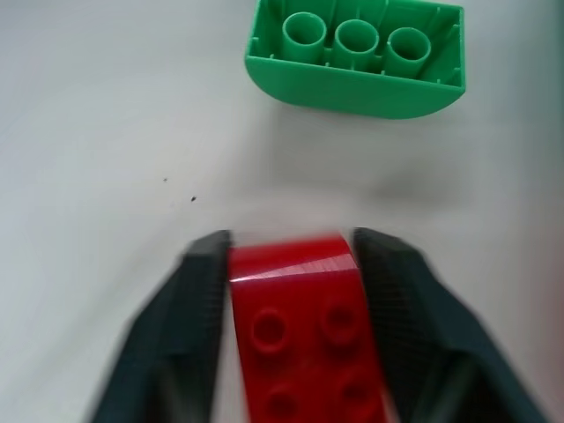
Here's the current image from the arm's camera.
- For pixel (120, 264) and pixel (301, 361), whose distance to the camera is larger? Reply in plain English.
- Pixel (120, 264) is the farther one.
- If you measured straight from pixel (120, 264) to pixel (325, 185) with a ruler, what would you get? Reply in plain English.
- About 70mm, straight-line.
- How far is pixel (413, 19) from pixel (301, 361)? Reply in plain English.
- approx 100mm
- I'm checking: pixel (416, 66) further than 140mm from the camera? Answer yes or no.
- No.
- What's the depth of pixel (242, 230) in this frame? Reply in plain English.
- Maybe 112mm.
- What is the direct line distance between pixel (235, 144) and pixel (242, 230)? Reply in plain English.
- The distance is about 31mm.
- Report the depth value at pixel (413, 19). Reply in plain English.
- It's about 103mm away.
